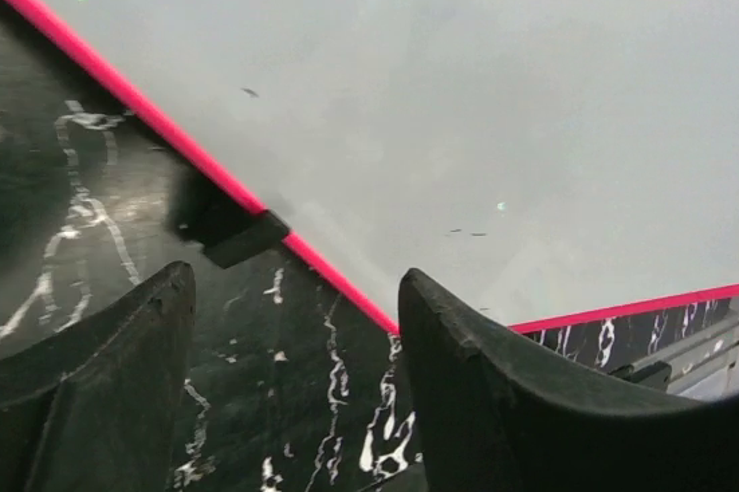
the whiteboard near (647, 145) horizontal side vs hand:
right
